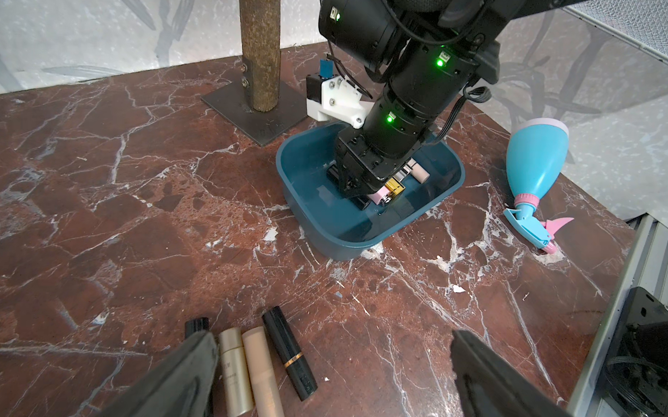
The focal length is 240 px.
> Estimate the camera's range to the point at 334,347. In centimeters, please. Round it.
25 centimeters
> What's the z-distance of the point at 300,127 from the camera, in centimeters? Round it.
42 centimeters
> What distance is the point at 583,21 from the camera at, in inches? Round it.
18 inches
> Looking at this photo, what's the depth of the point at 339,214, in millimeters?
337 millimeters
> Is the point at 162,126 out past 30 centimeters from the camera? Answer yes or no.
yes
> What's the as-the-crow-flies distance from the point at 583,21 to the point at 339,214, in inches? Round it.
23 inches
